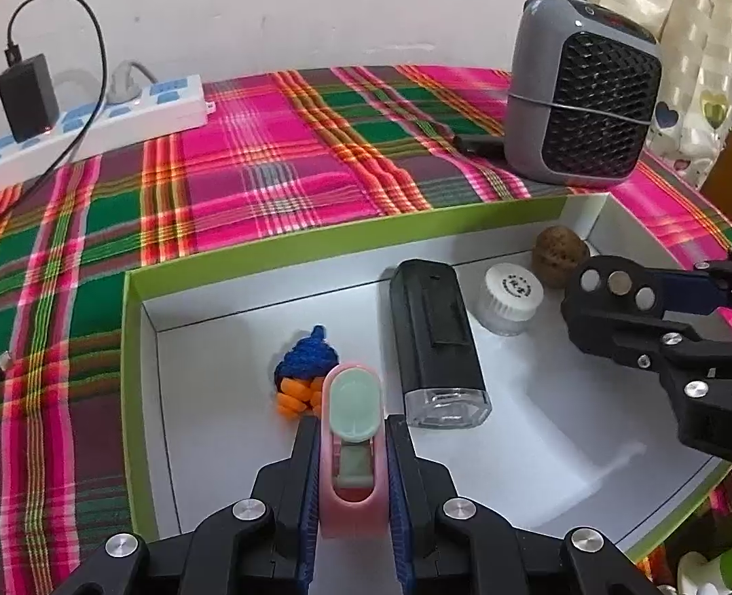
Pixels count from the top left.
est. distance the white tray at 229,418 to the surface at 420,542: 88 mm.
